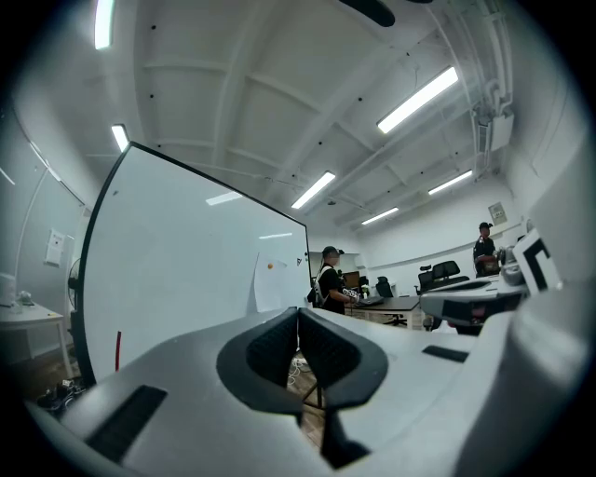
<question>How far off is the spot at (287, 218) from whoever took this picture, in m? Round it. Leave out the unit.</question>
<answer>1.04</answer>
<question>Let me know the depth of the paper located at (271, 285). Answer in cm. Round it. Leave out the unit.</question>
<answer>75</answer>
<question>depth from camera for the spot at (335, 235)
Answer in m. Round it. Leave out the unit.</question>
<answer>5.95</answer>
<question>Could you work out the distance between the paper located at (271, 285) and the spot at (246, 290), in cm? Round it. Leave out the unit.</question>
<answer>17</answer>
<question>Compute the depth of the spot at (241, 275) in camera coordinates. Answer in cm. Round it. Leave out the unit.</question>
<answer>61</answer>
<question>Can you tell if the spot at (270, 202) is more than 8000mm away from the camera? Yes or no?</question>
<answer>No.</answer>
